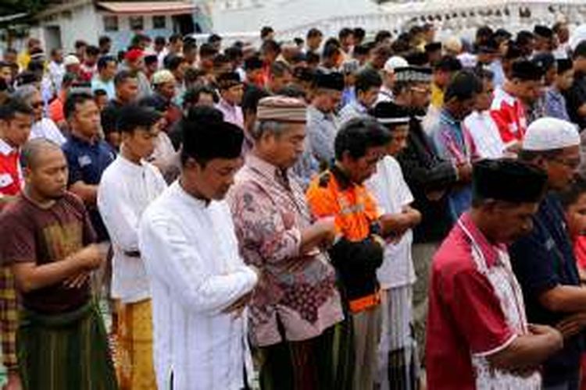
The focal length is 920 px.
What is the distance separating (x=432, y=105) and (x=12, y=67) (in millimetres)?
7788

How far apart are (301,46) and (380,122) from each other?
37.1 feet

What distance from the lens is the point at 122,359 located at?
5.40 m

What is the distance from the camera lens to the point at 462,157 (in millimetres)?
6043

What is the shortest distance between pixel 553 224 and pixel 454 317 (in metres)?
0.83

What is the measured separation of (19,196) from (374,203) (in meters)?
1.82

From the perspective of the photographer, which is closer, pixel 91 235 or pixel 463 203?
pixel 91 235

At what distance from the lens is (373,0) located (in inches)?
1109

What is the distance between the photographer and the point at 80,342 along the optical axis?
4.68 metres

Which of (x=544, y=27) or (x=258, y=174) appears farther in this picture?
(x=544, y=27)

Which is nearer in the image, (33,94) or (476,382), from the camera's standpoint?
(476,382)

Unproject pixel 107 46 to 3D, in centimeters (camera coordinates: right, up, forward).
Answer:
(-337, 271, 1672)

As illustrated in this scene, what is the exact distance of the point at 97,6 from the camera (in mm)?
31000

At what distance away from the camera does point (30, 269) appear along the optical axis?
437 cm

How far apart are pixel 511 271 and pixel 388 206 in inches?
71.3

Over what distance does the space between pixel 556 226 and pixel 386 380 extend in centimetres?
182

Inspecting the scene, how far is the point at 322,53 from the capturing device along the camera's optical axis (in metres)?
12.8

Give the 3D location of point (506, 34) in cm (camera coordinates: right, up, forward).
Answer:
(331, 248, 1422)

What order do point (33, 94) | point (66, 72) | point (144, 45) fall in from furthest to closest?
point (144, 45) > point (66, 72) > point (33, 94)

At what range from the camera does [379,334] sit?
16.2 feet

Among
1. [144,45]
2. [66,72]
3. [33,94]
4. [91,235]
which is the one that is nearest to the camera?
[91,235]

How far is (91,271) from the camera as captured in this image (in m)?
4.62

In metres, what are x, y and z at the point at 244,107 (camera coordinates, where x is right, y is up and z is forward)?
(-0.33, 0.60, 6.30)
